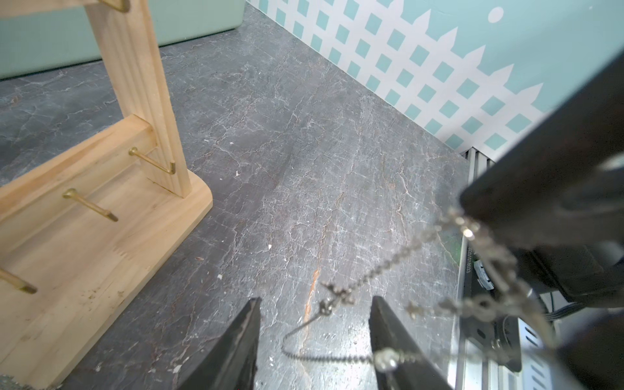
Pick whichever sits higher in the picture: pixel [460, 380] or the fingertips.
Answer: the fingertips
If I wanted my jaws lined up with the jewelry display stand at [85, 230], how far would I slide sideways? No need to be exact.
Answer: left: 19 cm
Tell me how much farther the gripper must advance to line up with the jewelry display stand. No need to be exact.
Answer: 8 cm
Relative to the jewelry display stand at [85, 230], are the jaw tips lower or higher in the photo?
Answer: lower
